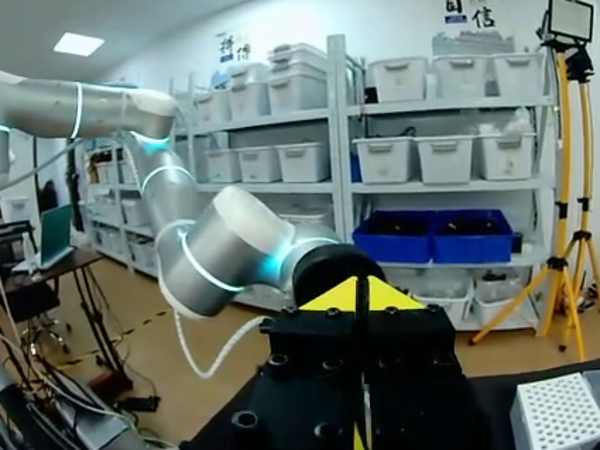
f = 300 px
Out of pixel column 531, row 315 and pixel column 383, row 19, closest to the camera is pixel column 531, row 315.
The depth at pixel column 482, row 48 is 1.44 m.
From the lens, pixel column 428, row 54 is about 1.63 m away.
